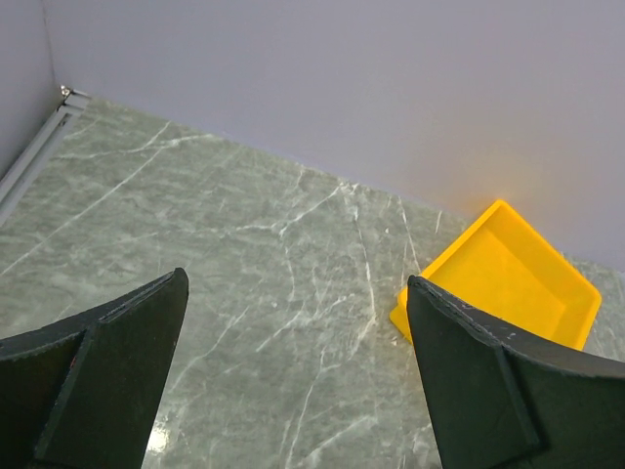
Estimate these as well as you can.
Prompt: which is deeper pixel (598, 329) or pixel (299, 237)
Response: pixel (598, 329)

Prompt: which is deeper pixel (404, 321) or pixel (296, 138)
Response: pixel (296, 138)

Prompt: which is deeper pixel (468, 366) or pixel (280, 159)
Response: pixel (280, 159)

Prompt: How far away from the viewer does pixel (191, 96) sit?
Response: about 58.4 cm

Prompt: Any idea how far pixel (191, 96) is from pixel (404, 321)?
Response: about 46.1 cm

